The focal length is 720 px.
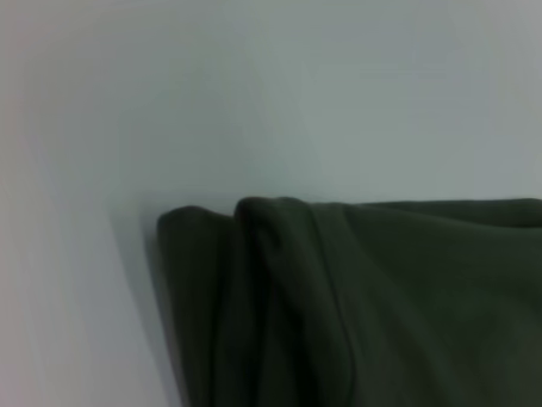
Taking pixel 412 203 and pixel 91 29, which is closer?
pixel 91 29

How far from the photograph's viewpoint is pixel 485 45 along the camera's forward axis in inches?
15.84

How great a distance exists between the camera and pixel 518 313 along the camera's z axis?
0.276m

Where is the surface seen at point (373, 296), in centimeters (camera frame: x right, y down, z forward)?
(3.3, 3.0, 24.0)

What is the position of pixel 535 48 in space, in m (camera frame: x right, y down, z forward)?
(0.153, -0.090, 0.433)

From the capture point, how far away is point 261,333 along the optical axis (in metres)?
0.219

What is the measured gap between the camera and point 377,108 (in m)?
0.322

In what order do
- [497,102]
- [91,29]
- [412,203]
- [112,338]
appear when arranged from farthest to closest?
[497,102]
[412,203]
[91,29]
[112,338]

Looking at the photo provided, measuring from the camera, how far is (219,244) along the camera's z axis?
22.9 centimetres

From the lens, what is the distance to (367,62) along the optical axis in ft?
1.100

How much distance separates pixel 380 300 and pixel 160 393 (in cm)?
7.9

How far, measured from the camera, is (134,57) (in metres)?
0.259

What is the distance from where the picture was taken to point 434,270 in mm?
265

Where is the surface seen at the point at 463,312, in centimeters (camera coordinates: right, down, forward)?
(6.8, 3.9, 26.3)

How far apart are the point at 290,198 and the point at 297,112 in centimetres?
5.6

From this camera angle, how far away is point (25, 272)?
0.199 meters

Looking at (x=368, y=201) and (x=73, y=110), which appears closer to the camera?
(x=73, y=110)

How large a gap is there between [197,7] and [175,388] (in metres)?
0.156

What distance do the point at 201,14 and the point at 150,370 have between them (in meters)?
0.149

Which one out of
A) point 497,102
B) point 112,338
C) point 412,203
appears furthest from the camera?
point 497,102

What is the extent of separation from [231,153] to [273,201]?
0.034 metres

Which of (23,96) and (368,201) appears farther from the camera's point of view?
(368,201)

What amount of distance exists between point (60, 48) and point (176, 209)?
7.0 cm
